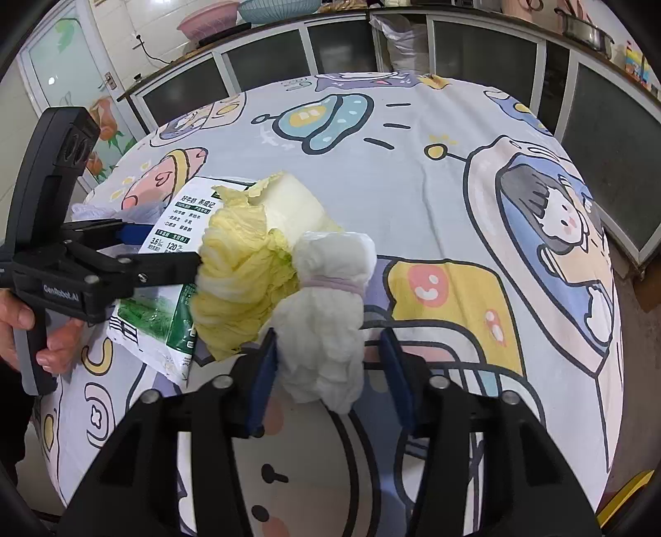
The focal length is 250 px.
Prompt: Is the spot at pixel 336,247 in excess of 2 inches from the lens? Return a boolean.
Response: true

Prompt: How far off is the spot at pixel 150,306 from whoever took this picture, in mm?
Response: Approximately 131 millimetres.

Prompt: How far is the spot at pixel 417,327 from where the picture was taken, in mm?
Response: It's roughly 121 millimetres from the lens.

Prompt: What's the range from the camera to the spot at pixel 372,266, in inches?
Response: Estimated at 5 inches.

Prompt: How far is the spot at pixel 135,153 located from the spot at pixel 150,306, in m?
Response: 0.49 metres

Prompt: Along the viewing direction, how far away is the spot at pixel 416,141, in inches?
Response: Around 8 inches.

